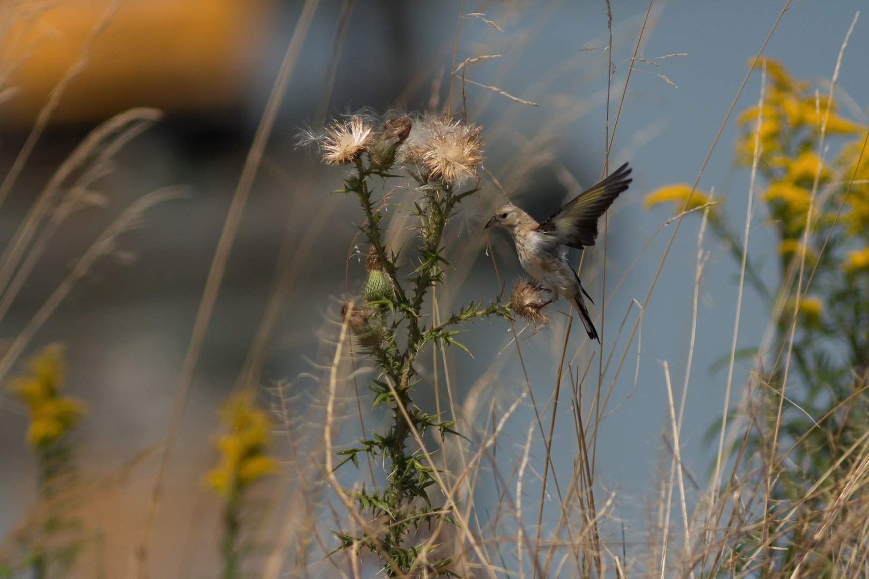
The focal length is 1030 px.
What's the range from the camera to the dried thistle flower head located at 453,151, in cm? ~69.4cm
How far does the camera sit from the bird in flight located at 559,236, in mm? ~802mm
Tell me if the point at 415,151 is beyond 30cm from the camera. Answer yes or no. Yes
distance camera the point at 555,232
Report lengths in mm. ~805mm
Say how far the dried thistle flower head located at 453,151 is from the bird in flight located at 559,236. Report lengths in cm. ~14.7cm
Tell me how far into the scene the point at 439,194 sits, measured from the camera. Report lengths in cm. ~71.1cm
